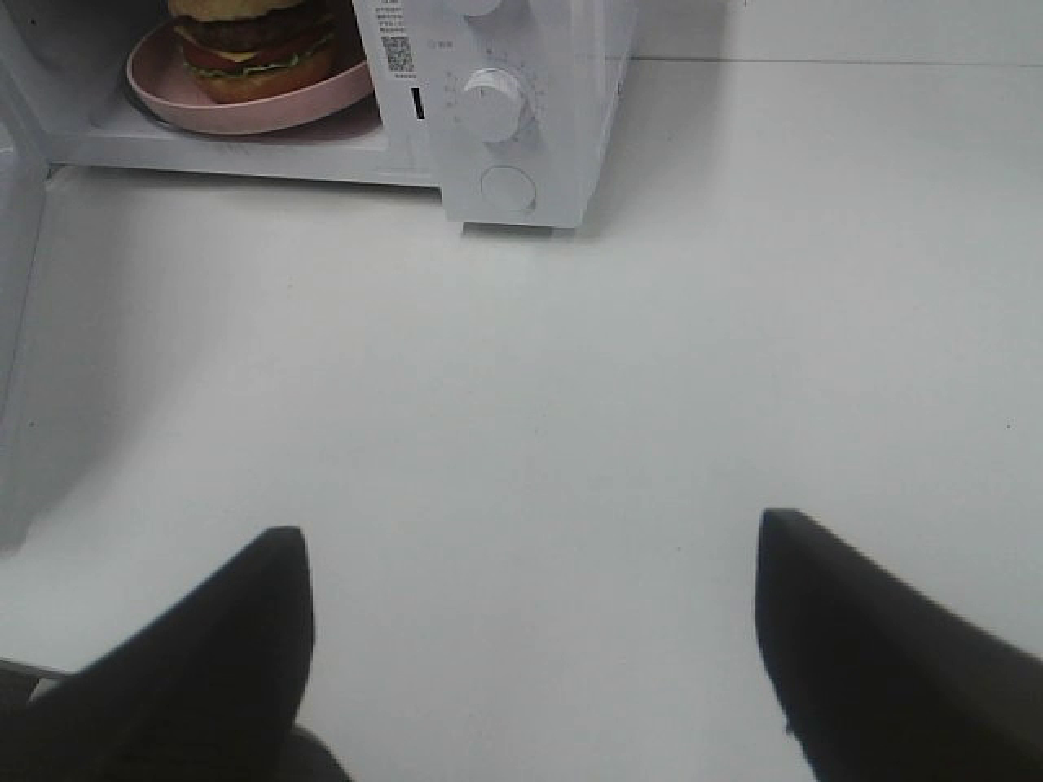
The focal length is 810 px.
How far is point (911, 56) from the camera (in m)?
0.64
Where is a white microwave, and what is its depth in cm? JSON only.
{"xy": [491, 109], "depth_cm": 44.1}
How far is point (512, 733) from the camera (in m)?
0.34
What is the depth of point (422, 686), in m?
0.36
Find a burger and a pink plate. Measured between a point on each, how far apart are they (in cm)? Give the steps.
Burger: at (251, 49), depth ≈ 51.3 cm
Pink plate: at (157, 74), depth ≈ 59.5 cm
Difference in the image plane ≈ 9.6 cm
Depth difference = 59.5 - 51.3 = 8.2 cm
Straight-line distance = √(difference in the image plane² + depth difference²) = √(9.6² + 8.2²) = 12.6 cm
